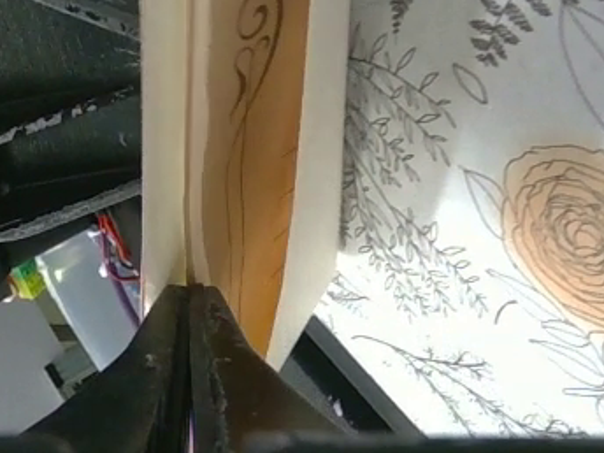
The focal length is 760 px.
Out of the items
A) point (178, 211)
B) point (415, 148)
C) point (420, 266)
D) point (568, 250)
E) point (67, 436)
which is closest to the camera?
point (67, 436)

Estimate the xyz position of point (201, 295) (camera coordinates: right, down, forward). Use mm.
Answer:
(-17, 12, 128)

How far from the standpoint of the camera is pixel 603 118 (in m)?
0.128

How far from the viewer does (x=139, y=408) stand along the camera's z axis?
0.269ft

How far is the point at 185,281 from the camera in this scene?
134 millimetres

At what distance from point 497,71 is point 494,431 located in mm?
104

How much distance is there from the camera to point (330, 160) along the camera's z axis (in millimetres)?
180

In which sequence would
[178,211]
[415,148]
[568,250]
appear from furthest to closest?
1. [415,148]
2. [568,250]
3. [178,211]

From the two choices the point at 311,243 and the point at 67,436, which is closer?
the point at 67,436

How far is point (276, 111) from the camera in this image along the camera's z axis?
0.136 m

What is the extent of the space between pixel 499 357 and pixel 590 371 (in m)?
0.027

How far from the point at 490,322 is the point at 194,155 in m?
0.094

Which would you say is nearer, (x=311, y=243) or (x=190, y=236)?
(x=190, y=236)

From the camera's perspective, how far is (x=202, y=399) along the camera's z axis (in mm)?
90

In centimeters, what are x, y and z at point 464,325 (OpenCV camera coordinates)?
(3.8, 2.4, 19.2)

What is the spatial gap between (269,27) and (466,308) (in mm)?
94

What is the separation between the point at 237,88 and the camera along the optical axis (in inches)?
4.76

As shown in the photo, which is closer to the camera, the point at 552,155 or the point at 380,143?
the point at 552,155

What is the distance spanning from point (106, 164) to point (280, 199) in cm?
4.2

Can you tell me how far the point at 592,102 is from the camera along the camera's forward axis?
0.128m

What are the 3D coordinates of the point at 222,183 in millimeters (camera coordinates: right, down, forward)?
(-14, -7, 129)

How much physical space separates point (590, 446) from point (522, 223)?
4.94 inches

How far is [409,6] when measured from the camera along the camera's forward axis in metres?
0.150
